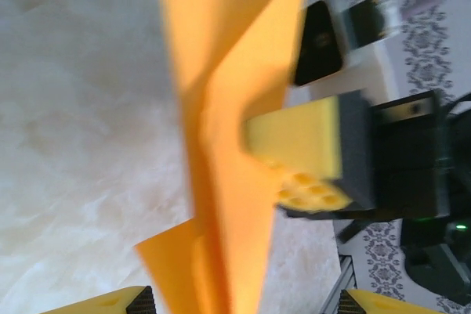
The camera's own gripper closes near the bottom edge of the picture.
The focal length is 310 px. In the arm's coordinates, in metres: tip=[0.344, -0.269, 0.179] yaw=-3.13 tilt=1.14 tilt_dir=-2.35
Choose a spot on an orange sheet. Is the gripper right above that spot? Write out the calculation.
Orange sheet: pixel (232, 47)
Spot straight below the gripper: (14, 281)
Offset right in the image: about -0.001 m
Offset up in the image: about 0.092 m
Image right, in the arm's axes = (cos(yaw), sin(yaw)) = (cos(-3.13), sin(-3.13)) = (-1.000, -0.012)
Image up, in the arm's axes = (-sin(yaw), cos(yaw)) = (0.012, -1.000)
Move = offset right * image right + offset up * image up = -0.001 * (-1.000, -0.012) + 0.092 * (0.012, -1.000) = (0.002, -0.092) m
Goal = tip + move = (0.344, -0.269) + (0.002, -0.092) = (0.346, -0.361) m
Distance to move = sqrt(0.002^2 + (-0.092)^2) = 0.092 m
Lined up (within 0.02 m)? 0.092 >= 0.02, so no
